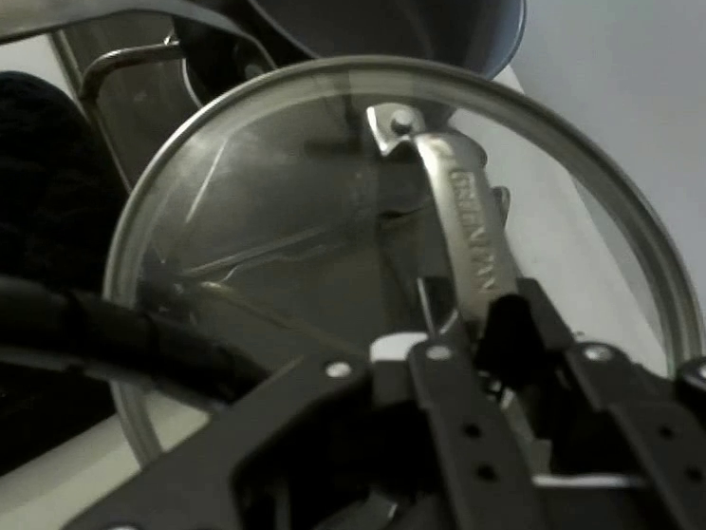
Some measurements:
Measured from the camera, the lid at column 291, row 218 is 20.2 centimetres away.
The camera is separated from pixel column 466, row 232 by 16.0 centimetres.
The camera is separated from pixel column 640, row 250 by 21.3 centimetres.
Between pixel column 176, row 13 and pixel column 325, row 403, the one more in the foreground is pixel column 325, row 403.
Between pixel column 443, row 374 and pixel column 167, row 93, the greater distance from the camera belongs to pixel column 167, row 93.
